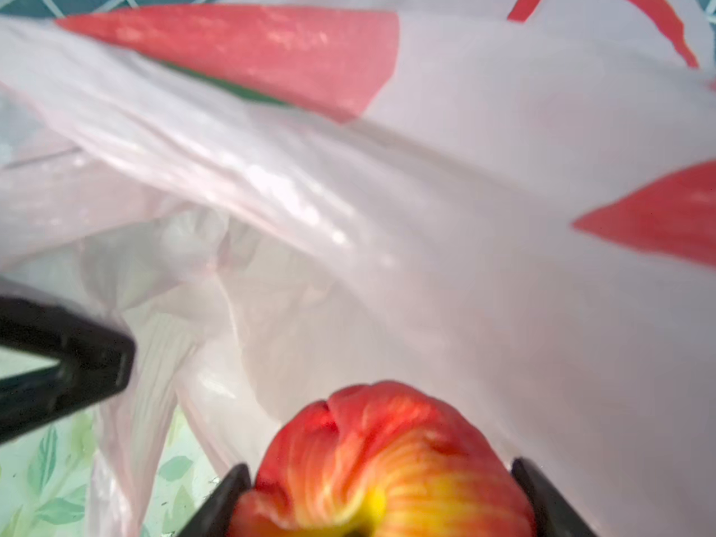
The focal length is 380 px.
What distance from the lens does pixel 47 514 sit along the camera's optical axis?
0.30 meters

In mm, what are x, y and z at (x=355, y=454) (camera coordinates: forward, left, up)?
(73, 0, -33)

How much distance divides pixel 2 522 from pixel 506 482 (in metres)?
0.41

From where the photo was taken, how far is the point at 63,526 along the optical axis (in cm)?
29.4

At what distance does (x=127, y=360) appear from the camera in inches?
3.57

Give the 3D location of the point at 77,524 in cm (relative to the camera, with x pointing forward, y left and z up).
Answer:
(29.1, 20.6, -17.7)

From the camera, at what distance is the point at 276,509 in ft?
0.24

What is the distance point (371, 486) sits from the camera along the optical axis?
0.07 meters

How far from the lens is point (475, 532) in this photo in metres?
0.06

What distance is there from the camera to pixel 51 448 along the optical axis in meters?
0.33

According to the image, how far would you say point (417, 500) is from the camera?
0.06 meters

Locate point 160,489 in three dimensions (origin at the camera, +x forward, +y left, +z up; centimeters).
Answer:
(28.8, 14.5, -15.2)

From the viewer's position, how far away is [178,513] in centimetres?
27.7
